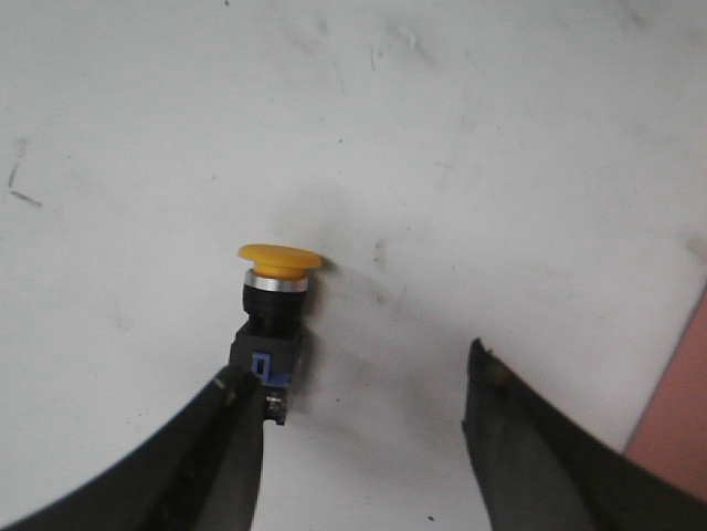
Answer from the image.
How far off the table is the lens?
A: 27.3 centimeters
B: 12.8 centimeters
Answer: A
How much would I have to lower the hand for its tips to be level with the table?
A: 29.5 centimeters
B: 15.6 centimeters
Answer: B
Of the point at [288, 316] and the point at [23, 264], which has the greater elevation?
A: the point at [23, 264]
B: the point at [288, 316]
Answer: B
